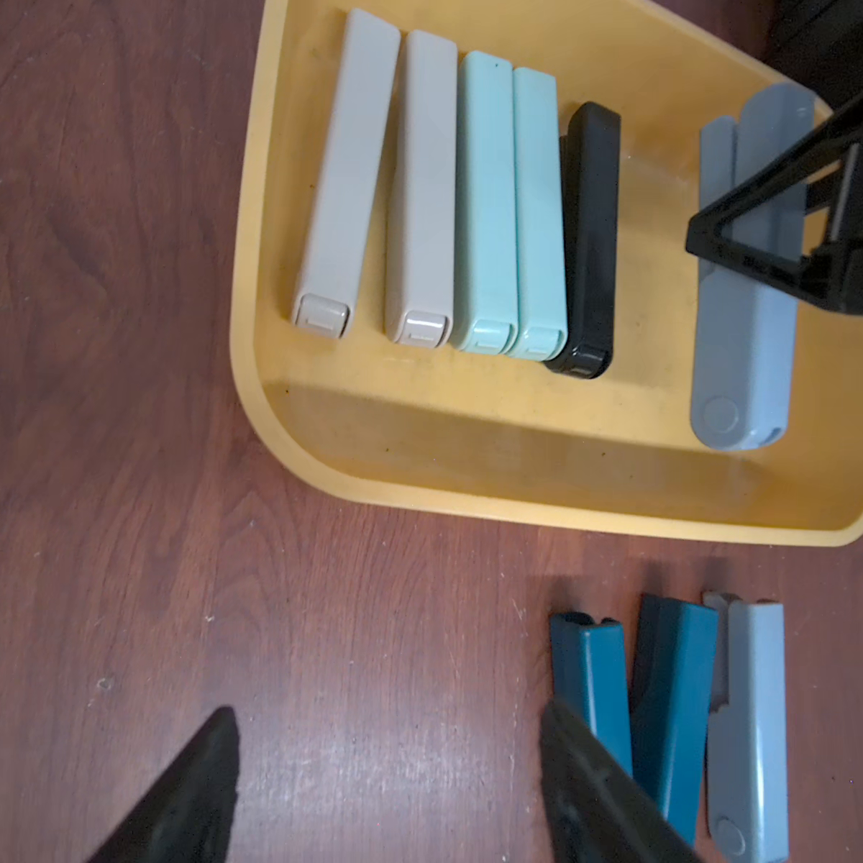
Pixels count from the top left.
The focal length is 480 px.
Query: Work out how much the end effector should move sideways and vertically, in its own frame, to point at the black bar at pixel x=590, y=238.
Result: Go 4.1 in to the right and 2.3 in up.
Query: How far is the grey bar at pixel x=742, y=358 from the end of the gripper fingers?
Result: Looks like 8.1 in.
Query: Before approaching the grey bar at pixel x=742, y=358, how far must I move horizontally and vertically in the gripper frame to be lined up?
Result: The sideways and vertical offset from the gripper's axis to the grey bar at pixel x=742, y=358 is 5.9 in to the right and 0.8 in up.
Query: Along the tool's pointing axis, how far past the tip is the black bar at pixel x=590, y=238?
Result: 8.4 in from the fingertips.
